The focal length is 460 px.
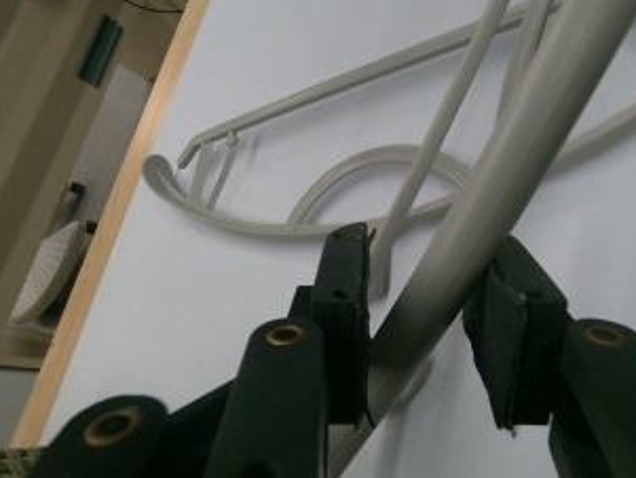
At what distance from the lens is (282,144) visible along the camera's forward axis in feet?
1.045

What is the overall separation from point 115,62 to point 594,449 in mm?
1684

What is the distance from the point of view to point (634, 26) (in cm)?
18.5

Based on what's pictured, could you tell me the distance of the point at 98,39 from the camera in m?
1.453

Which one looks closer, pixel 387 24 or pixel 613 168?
pixel 613 168

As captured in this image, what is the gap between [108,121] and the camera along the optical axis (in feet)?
7.088

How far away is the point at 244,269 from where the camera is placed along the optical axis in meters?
0.300

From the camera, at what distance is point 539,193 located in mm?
190

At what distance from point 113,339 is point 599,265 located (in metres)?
0.340

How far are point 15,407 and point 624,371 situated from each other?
1.525 m

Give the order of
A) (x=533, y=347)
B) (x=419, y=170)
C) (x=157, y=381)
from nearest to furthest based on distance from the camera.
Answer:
(x=533, y=347)
(x=419, y=170)
(x=157, y=381)

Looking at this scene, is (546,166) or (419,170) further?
(419,170)

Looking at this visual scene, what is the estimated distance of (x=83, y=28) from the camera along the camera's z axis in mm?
1421

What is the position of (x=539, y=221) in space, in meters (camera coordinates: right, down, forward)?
(0.095, -0.008, 0.187)

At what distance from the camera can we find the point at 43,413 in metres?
0.429

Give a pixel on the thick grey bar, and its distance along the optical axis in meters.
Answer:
(546,111), 0.072 meters

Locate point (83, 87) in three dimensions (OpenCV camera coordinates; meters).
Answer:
(-0.683, -0.445, 1.426)
